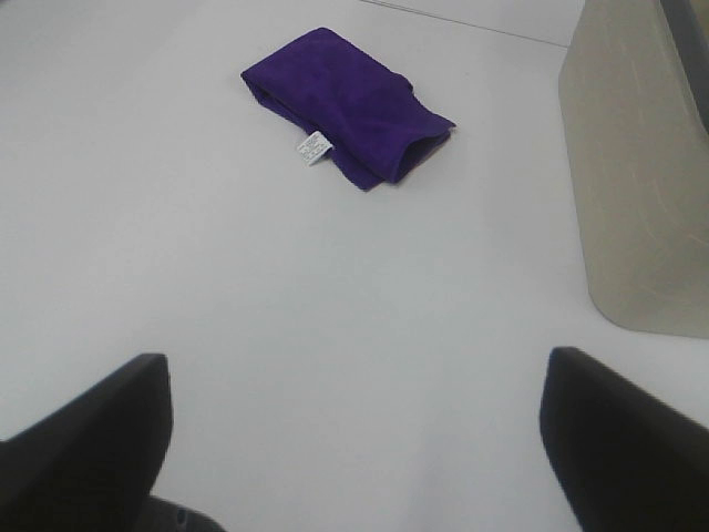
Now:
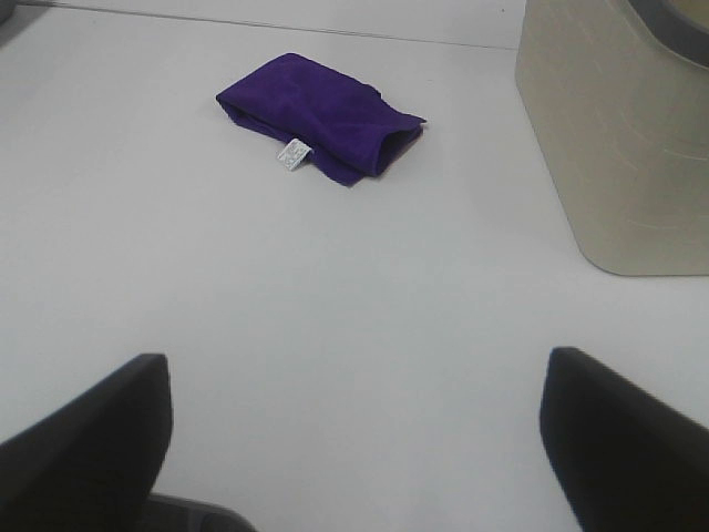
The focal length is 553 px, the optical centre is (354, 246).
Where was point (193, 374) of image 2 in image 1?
[187, 379]
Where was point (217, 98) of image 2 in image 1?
[242, 75]
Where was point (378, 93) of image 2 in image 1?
[410, 86]
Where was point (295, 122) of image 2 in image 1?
[319, 114]
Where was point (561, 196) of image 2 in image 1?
[581, 232]
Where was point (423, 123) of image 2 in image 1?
[452, 127]
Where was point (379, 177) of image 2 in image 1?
[398, 184]
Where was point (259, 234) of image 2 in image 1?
[269, 235]
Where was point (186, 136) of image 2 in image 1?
[207, 113]
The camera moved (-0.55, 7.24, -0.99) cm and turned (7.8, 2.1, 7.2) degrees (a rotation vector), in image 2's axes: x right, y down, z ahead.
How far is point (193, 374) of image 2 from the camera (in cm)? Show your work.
In image 1: (187, 379)
Lens distortion: small
With the camera's turn undone = (187, 379) rotated by (-7.8, -2.1, -7.2) degrees = (180, 487)
Parallax in y = 487 - 374 = 113 px
Pixels from centre = 487 - 246 = 241 px
Depth = (focal length * move down - pixels from centre * move ahead) / parallax = (553 * 7.24 - 241 * (-0.99)) / 113 = (4003.72 - (-238.59)) / 113 = 4242.31 / 113 = 37.5 cm
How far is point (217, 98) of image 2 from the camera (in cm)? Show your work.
In image 1: (242, 75)
Lens distortion: small
With the camera's turn undone = (242, 75) rotated by (-7.8, -2.1, -7.2) degrees = (209, 169)
Parallax in y = 169 - 98 = 71 px
Pixels from centre = 169 - 246 = -77 px
Depth = (focal length * move down - pixels from centre * move ahead) / parallax = (553 * 7.24 - (-77) * (-0.99)) / 71 = (4003.72 - 76.23) / 71 = 3927.49 / 71 = 55.3 cm
